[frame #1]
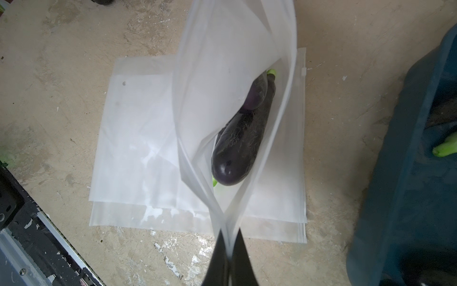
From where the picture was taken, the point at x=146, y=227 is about 10.3 in away.
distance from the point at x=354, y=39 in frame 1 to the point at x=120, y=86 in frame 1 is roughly 16.3 in
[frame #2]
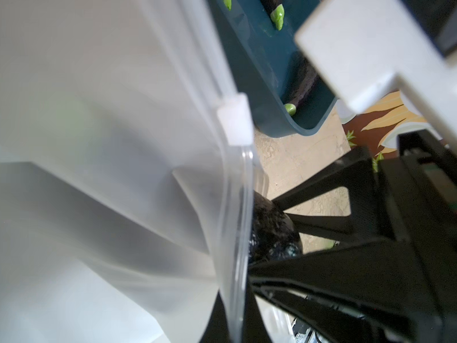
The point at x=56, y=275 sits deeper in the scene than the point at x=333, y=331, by 2.7 in.
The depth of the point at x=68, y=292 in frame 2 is 6.3 in.
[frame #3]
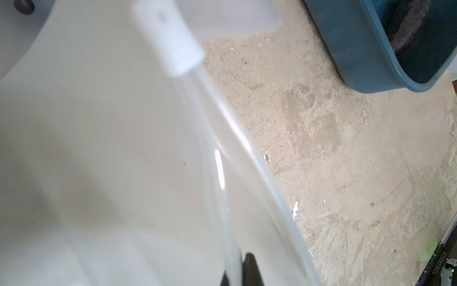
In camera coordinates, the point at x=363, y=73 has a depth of 9.6 in.
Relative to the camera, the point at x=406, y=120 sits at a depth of 13.1 in.
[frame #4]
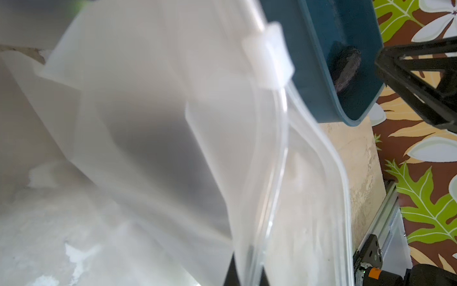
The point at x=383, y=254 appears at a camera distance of 18.4 in.
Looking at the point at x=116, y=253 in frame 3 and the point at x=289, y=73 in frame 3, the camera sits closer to the point at x=116, y=253 in frame 3.
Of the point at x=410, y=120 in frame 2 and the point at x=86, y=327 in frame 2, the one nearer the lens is the point at x=86, y=327 in frame 2.
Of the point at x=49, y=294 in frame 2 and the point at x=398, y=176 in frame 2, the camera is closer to the point at x=398, y=176 in frame 2.
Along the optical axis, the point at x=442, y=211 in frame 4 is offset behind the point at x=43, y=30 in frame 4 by 14.2 in.
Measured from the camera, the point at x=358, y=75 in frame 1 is 10.0 in away.
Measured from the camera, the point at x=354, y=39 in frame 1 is 10.4 in away.
